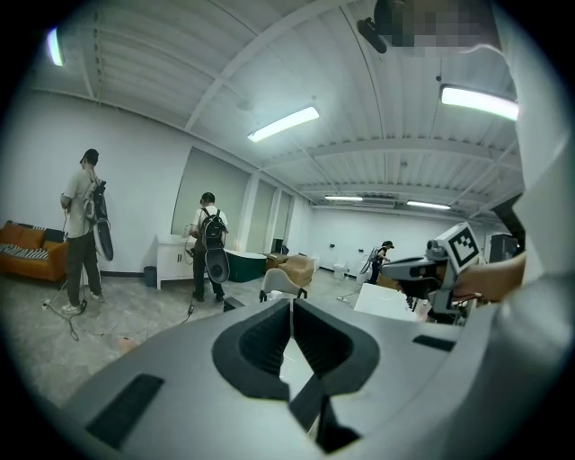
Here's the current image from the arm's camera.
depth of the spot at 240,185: 319 centimeters
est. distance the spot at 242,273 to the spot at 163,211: 194 centimeters
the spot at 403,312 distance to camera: 116 centimeters
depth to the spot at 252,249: 373 centimeters
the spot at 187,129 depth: 173 centimeters
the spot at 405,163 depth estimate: 201 centimeters
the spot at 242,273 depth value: 272 centimeters
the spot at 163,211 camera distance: 189 centimeters
